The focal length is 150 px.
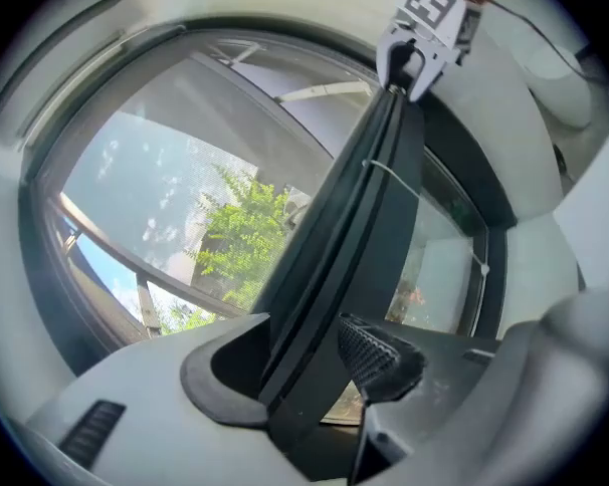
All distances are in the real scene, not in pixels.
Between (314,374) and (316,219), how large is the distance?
0.152 metres

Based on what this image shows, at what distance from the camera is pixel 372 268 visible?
0.501 ft

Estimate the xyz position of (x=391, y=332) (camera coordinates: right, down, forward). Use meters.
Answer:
(0.050, 0.052, 0.074)

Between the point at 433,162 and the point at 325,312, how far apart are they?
0.553 m

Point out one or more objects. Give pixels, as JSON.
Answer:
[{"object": "bar", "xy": [353, 225]}]

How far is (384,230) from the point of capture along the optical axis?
0.163 m

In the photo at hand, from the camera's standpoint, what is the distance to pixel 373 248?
0.156 metres

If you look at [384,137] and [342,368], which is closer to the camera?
[342,368]

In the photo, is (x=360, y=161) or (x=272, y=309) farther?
(x=360, y=161)

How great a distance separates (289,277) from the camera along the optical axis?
12.6cm

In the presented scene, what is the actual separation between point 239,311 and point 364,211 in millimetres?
420

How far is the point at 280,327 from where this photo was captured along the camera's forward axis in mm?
120

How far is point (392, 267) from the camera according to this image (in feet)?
0.527

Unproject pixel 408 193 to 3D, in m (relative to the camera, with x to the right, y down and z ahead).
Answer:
(0.146, -0.070, 0.184)

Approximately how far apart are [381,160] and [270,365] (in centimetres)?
25.6

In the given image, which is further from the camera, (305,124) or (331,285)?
(305,124)

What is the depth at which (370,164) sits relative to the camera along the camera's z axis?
0.163 metres

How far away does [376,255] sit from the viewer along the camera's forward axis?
0.156 meters
